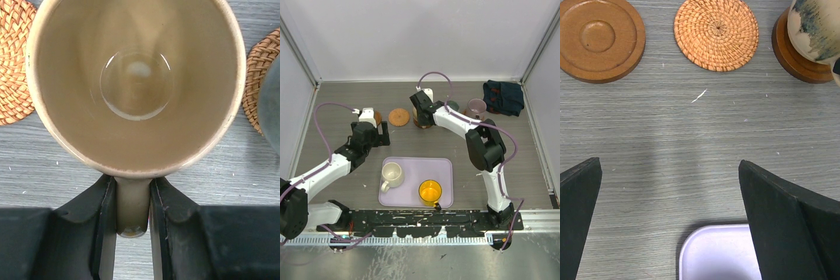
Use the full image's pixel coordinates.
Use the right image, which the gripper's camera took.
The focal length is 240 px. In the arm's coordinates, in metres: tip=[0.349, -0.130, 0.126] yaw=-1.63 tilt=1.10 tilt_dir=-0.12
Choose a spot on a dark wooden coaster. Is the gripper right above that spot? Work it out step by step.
Dark wooden coaster: at (799, 58)
Spot straight below the gripper: (658, 173)
Offset right in the image ≈ 0.167 m
Offset up in the image ≈ 0.140 m
Image right, in the arm's axes = (cos(yaw), sin(yaw)) = (cos(-1.63), sin(-1.63)) = (-0.059, -0.998)
Image up, in the arm's axes = (-sin(yaw), cos(yaw)) = (0.998, -0.059)
Move = offset right × image right + offset up × image up = 0.167 × (-0.059, -0.998) + 0.140 × (0.998, -0.059) = (0.130, -0.175) m
Target = tip + move = (0.349, -0.130) + (0.130, -0.175) = (0.479, -0.305) m
Distance to move = √(0.130² + (-0.175)²) = 0.218 m
Lined up (within 0.02 m)? 0.218 ≥ 0.02, so no
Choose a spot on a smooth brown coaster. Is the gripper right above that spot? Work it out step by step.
Smooth brown coaster: at (594, 35)
Spot straight below the gripper: (658, 173)
Offset right in the image ≈ -0.076 m
Offset up in the image ≈ 0.153 m
Image right, in the arm's axes = (cos(yaw), sin(yaw)) = (cos(-1.63), sin(-1.63)) = (-0.059, -0.998)
Image up, in the arm's axes = (-sin(yaw), cos(yaw)) = (0.998, -0.059)
Move = offset right × image right + offset up × image up = -0.076 × (-0.059, -0.998) + 0.153 × (0.998, -0.059) = (0.157, 0.067) m
Target = tip + move = (0.349, -0.130) + (0.157, 0.067) = (0.506, -0.063) m
Distance to move = √(0.157² + 0.067²) = 0.171 m
Lined up (within 0.02 m)? 0.171 ≥ 0.02, so no
